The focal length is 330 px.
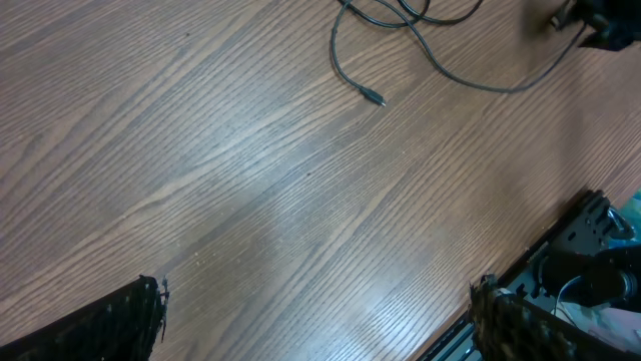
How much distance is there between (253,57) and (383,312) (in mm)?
358

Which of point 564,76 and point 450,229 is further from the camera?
point 564,76

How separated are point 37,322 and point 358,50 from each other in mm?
477

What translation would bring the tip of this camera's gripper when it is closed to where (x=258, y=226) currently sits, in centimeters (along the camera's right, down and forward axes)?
(-7.4, 2.0, 29.4)

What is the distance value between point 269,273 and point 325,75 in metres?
0.254

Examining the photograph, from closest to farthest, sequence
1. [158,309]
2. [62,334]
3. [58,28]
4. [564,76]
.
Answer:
[62,334]
[158,309]
[58,28]
[564,76]

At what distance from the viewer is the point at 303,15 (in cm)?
41.3

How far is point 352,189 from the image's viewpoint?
41.6cm

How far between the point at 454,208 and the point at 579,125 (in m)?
0.255

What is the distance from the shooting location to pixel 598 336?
462 mm

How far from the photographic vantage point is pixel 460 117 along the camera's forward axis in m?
0.454

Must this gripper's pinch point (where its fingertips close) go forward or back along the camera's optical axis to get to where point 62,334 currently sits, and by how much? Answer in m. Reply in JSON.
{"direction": "back", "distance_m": 0.033}

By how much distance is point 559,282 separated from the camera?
38.3cm

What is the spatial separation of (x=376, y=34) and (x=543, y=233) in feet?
1.229

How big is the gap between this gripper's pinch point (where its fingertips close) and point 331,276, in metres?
0.321

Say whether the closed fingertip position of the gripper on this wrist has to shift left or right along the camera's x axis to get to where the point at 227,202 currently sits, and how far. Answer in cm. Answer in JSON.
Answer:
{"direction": "left", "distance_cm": 10.9}

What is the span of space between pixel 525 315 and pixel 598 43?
0.490 metres

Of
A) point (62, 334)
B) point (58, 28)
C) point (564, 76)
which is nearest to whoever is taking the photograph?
point (62, 334)

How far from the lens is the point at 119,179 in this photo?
1.176 ft

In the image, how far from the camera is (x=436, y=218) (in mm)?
439

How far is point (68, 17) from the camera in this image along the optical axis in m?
0.356

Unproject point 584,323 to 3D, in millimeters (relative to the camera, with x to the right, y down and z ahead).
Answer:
(375, 203, 460)

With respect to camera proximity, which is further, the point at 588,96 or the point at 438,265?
the point at 588,96

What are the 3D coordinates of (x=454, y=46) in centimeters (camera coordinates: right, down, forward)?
(18.7, -19.0, 45.8)

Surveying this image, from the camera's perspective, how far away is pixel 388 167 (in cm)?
42.8

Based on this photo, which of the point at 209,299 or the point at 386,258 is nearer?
the point at 209,299

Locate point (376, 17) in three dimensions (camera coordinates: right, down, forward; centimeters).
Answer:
(7.3, -21.9, 43.4)
